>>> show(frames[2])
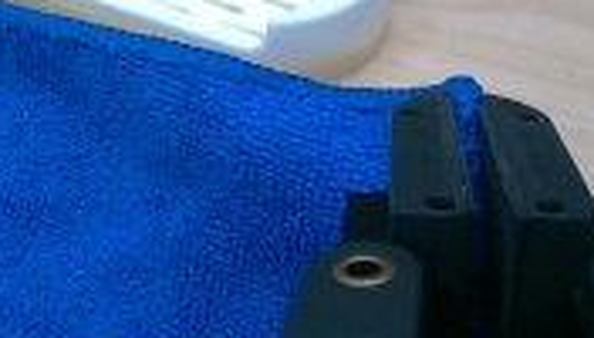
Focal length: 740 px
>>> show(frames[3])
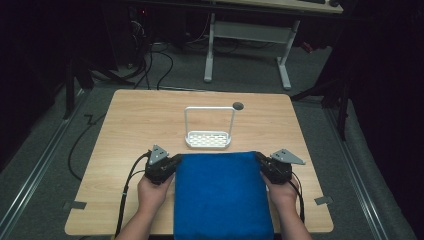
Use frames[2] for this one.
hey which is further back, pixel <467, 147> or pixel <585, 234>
pixel <467, 147>
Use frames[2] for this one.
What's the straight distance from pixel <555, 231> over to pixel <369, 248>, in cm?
1.9
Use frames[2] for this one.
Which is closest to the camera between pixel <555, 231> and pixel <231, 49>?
pixel <555, 231>
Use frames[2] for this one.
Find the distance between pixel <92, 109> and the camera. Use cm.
17.3
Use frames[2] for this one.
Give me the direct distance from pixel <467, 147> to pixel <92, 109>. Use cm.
9.8
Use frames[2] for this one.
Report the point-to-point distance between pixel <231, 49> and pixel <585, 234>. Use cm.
16.9
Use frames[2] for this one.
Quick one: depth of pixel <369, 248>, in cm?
7.3
